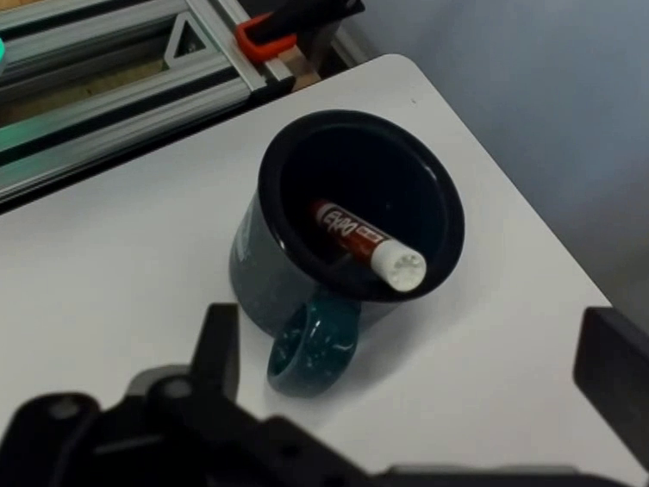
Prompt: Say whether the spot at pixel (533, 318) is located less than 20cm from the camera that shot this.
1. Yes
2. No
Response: 2

